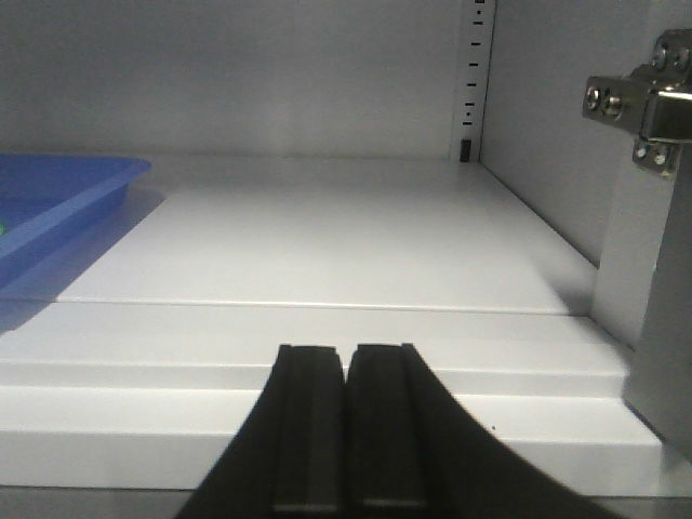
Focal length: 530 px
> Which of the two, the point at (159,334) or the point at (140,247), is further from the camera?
The point at (140,247).
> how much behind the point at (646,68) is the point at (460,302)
6.5 centimeters.
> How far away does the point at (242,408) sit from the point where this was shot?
19.0 centimeters.
